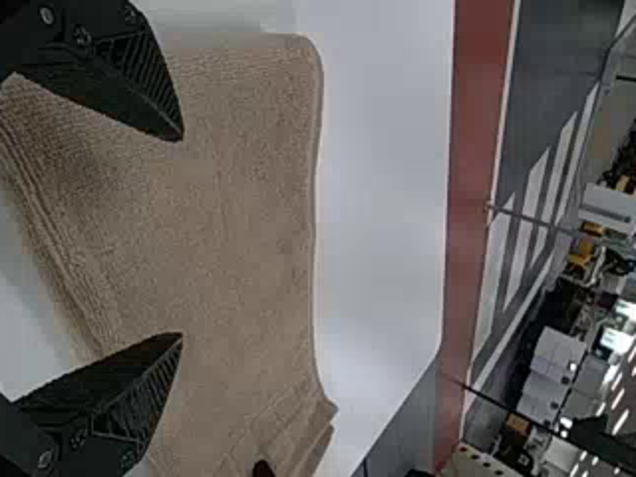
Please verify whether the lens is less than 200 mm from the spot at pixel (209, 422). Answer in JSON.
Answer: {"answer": false}
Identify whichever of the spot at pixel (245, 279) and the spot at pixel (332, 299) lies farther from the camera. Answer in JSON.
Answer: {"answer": "spot at pixel (332, 299)"}
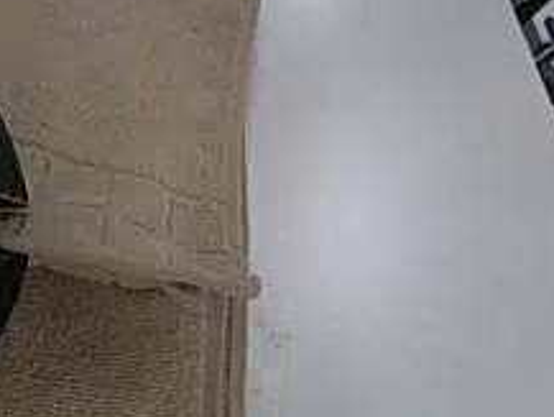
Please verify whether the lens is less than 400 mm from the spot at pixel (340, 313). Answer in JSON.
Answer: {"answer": true}
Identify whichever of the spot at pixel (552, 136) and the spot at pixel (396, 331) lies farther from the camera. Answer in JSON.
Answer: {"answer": "spot at pixel (552, 136)"}
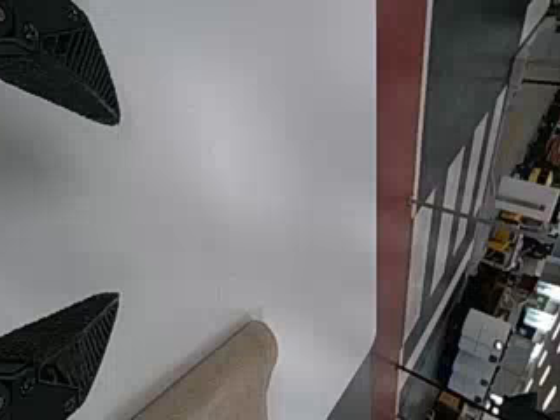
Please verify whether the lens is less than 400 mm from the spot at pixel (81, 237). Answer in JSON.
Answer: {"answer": true}
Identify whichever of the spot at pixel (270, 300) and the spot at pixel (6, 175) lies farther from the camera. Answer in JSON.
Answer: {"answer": "spot at pixel (270, 300)"}
